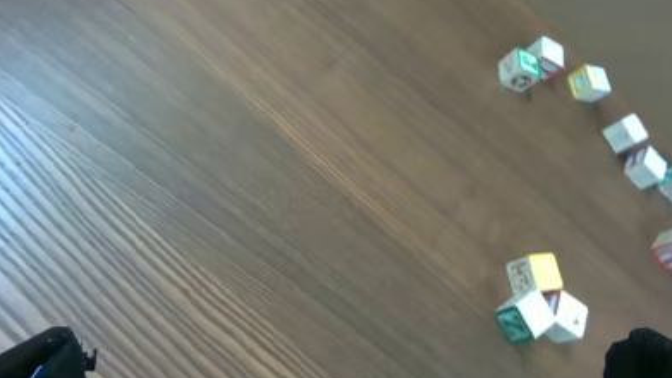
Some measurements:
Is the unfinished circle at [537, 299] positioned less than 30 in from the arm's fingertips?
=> Yes.
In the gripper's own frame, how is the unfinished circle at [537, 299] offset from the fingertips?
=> 5.7 in right, 8.8 in down, 11.1 in forward.
